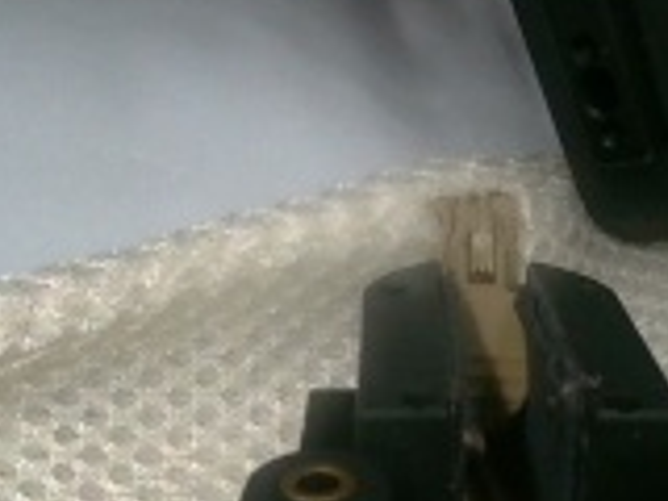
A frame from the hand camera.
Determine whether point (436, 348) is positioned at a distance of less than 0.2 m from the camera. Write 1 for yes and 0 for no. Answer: 1
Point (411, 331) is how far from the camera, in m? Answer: around 0.087 m
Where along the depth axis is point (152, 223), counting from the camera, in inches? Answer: around 5.3 in
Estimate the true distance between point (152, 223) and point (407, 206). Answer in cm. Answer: around 4.3 cm
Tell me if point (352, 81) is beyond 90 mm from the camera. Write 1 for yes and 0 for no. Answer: 1
